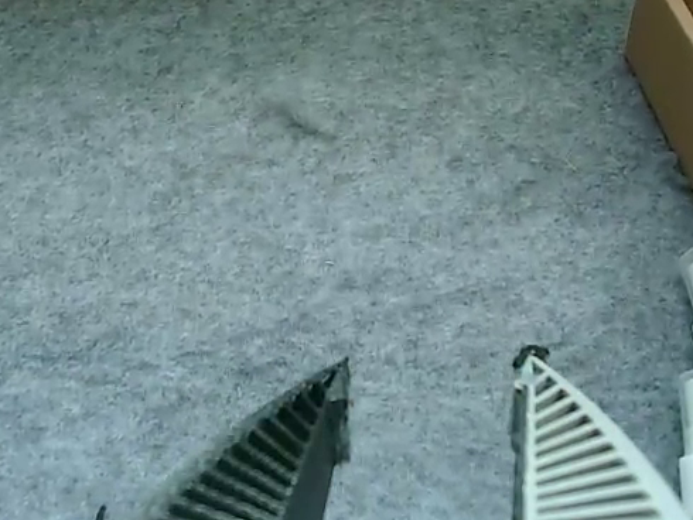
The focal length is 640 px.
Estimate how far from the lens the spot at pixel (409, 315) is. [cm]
21.6 centimeters
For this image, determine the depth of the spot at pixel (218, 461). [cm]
9.9 centimeters
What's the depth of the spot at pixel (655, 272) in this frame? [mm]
213 millimeters
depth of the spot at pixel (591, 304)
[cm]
21.0 centimeters
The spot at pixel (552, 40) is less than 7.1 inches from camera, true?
no
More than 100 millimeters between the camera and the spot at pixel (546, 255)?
yes
